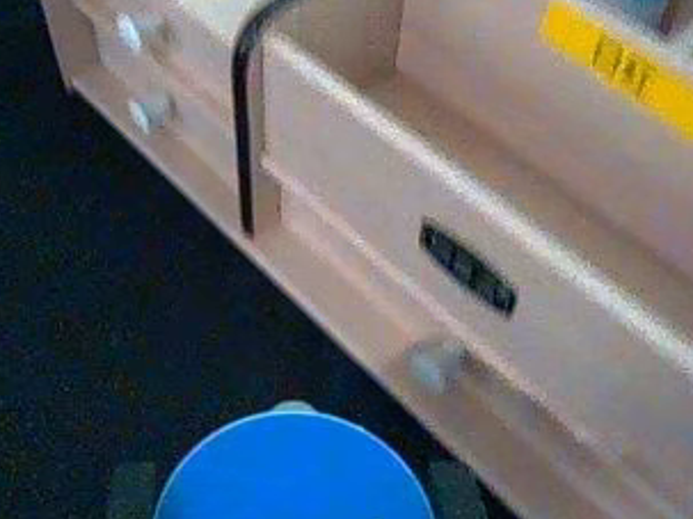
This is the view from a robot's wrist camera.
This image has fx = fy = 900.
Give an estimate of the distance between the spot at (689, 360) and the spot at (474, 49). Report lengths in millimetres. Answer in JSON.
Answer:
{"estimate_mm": 116}
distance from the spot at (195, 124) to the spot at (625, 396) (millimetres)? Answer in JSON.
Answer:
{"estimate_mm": 169}
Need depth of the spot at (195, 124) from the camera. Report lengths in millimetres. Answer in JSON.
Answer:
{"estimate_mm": 306}
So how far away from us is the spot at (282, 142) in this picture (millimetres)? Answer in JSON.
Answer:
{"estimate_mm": 261}
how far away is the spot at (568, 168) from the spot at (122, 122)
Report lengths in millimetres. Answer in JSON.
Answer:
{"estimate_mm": 165}
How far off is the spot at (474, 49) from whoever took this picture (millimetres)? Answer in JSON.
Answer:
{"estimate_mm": 264}
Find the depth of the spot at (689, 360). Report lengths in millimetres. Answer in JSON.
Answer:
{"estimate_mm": 187}
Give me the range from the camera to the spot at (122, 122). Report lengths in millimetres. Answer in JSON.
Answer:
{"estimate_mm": 332}
